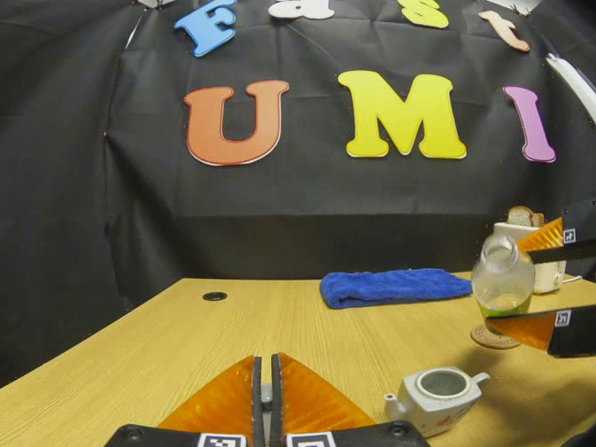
Determine whether the point at (50, 373) is located at a distance greater than 0.08 meters from the camera. Write 1 for yes and 0 for no. Answer: 1
Which would the camera see as farther away: the point at (156, 305) or the wooden table at pixel (158, 350)? Use a full sentence. Answer: Comparing the wooden table at pixel (158, 350) and the point at (156, 305), the more distant object is the point at (156, 305).
Is the point at (261, 296) set back farther from the camera than the point at (169, 89)? Write 1 for yes and 0 for no. Answer: 0
Any idea how far the point at (273, 225) is from the wooden table at pixel (158, 350)? A rough figure will do. Use a full sentence. Answer: The actual distance between the point at (273, 225) and the wooden table at pixel (158, 350) is close to 0.45 meters.
Report the depth value at the point at (273, 225). A rough figure will do. Use a full sentence. Answer: The depth at the point at (273, 225) is 0.70 meters.
What's the camera depth reading for the point at (159, 279)? A rough figure will do. Use a full sentence. Answer: The distance from the camera to the point at (159, 279) is 0.73 meters.
